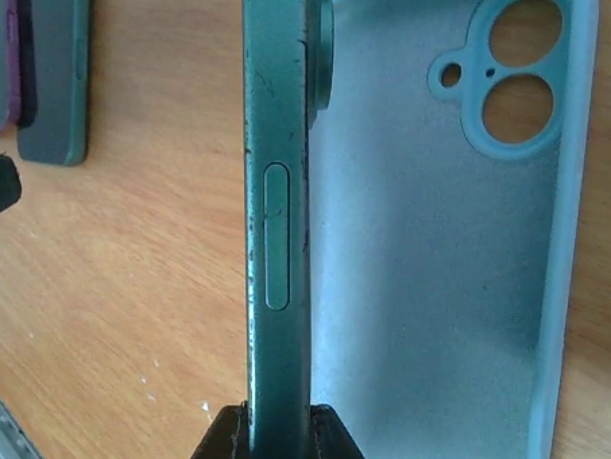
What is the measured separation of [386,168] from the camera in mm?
149

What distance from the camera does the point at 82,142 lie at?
9.89 inches

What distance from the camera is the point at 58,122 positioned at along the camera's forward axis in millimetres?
256

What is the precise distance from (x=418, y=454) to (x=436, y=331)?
0.116 feet

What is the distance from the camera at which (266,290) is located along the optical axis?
0.063 m

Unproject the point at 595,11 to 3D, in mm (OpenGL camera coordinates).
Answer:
(60, 45, -115)

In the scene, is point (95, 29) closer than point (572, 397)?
No

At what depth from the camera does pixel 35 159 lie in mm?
275

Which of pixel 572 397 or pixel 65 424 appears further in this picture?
pixel 65 424

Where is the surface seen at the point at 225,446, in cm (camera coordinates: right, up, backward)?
(-1.1, -3.0, -7.2)

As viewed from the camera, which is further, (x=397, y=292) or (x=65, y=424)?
(x=65, y=424)

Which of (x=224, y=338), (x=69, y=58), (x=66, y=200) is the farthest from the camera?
(x=66, y=200)

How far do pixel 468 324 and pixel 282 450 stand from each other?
7.9 centimetres

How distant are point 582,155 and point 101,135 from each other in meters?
0.205

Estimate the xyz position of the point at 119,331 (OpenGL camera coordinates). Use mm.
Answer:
(-88, -48, -243)

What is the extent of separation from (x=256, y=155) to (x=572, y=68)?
8.5 cm

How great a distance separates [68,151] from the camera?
25.0 centimetres

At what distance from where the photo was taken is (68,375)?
27.7cm

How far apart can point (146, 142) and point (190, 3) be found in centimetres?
5.9

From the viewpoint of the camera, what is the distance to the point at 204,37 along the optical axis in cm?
20.0

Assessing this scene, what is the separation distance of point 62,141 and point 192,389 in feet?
0.452

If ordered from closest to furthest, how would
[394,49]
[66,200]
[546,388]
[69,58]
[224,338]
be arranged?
1. [546,388]
2. [394,49]
3. [224,338]
4. [69,58]
5. [66,200]

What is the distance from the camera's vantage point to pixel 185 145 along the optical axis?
209 mm
